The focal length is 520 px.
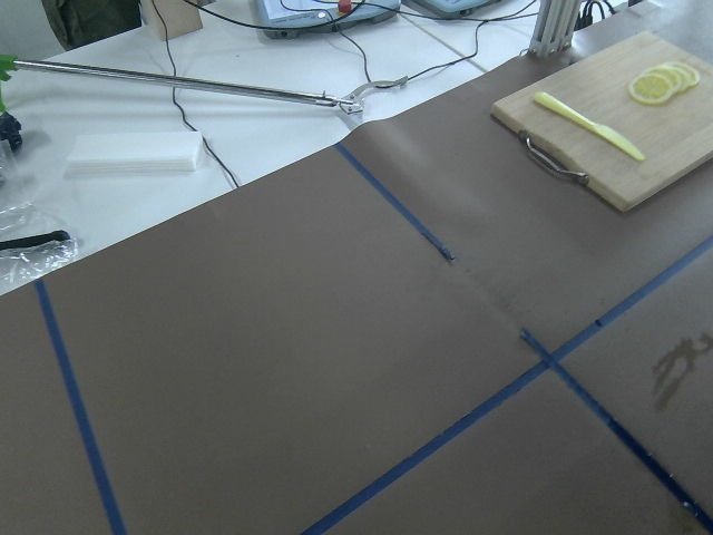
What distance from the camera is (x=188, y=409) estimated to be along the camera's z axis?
1.612 feet

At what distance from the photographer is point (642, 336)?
523mm

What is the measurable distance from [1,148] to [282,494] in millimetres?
772

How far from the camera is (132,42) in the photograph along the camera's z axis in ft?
3.556

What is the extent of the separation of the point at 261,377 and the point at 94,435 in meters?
0.160

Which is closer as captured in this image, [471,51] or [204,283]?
[204,283]

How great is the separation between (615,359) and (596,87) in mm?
433

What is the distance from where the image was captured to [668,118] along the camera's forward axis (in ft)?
2.300

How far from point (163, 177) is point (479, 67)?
616mm

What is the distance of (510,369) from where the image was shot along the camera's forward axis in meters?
0.506

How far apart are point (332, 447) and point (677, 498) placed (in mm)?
295

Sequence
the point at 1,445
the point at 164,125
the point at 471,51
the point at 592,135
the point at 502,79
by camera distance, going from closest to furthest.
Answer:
the point at 1,445 → the point at 592,135 → the point at 502,79 → the point at 164,125 → the point at 471,51

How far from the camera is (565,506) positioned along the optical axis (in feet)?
1.414

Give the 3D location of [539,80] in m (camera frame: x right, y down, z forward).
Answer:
(0.274, -0.285, 0.778)

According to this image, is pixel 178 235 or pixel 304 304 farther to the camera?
pixel 178 235

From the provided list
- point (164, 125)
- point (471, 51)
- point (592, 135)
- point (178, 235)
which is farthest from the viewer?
point (471, 51)

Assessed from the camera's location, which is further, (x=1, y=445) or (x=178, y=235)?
(x=178, y=235)

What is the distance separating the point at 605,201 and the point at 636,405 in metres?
0.265

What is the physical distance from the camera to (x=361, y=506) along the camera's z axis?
43.6cm

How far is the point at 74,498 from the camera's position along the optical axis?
44.5 centimetres

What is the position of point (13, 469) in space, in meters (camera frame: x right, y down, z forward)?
(-0.308, 0.179, 0.462)

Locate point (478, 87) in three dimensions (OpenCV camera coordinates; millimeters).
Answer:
(183, -276, 780)

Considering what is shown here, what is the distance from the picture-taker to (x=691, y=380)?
49.4 cm
